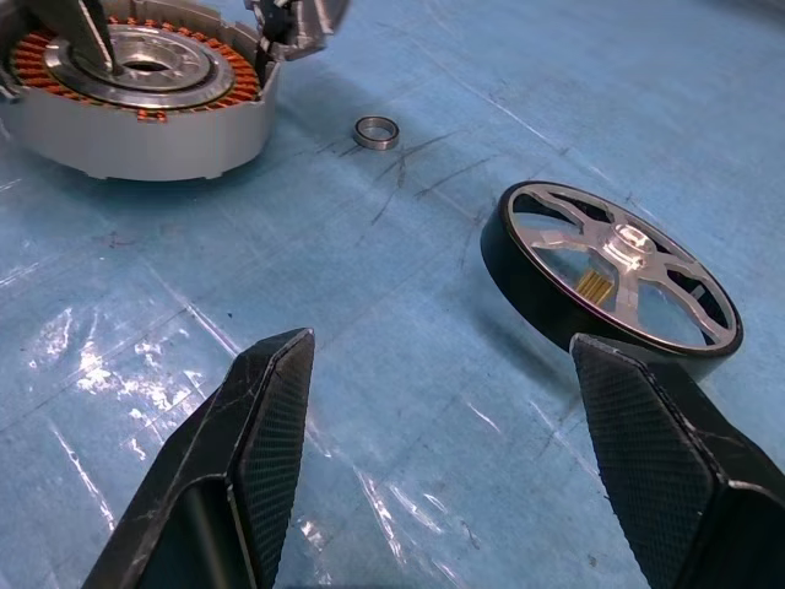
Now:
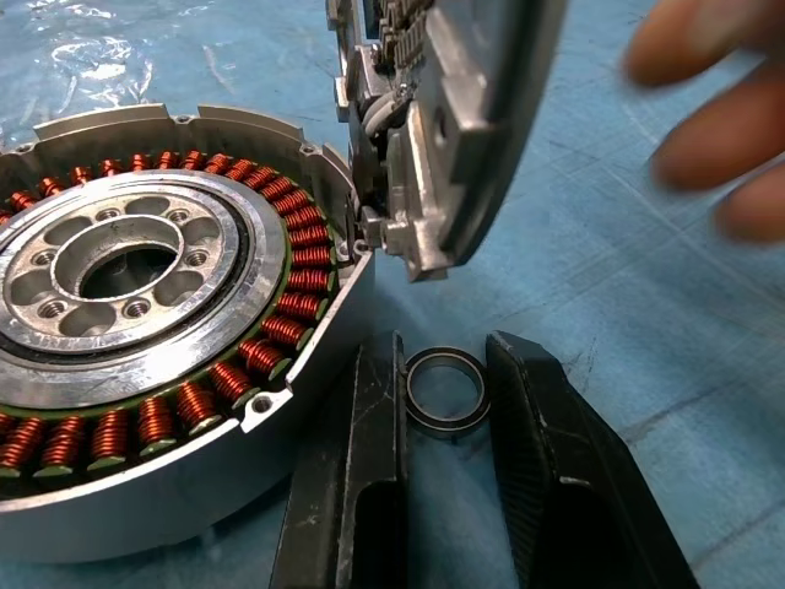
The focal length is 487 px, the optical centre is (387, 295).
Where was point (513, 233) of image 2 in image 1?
[357, 71]
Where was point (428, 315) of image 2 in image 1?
[314, 107]
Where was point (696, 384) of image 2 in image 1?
[446, 130]
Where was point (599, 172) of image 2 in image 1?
[407, 40]
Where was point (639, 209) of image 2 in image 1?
[428, 59]
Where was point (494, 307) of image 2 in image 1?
[349, 103]
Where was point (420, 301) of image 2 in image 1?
[309, 101]
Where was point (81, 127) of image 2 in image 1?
out of view
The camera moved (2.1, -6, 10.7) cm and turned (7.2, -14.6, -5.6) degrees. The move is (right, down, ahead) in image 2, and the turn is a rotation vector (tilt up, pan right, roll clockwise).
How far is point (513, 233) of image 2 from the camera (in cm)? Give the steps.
Match in image 1: (357, 71)
Lens distortion: small
Corrected for the turn = (357, 71) rotated by (-7.2, 14.6, 5.6) degrees = (499, 142)
Shift in y = 142 − 233 = -91 px
Pixels from centre = 142 − 295 = -153 px
Depth = (focal length × move down − pixels from centre × move ahead) ÷ shift = (487 × (-6) − (-153) × 10.7) ÷ (-91) = (-2922 − (-1637.1)) ÷ (-91) = -1284.9 ÷ (-91) = 14.1 cm
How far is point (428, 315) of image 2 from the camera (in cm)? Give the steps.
Match in image 1: (314, 107)
Lens distortion: small
Corrected for the turn = (314, 107) rotated by (-7.2, 14.6, 5.6) degrees = (454, 175)
Shift in y = 175 − 315 = -140 px
Pixels from centre = 175 − 295 = -120 px
Depth = (focal length × move down − pixels from centre × move ahead) ÷ shift = (487 × (-6) − (-120) × 10.7) ÷ (-140) = (-2922 − (-1284)) ÷ (-140) = -1638 ÷ (-140) = 11.7 cm
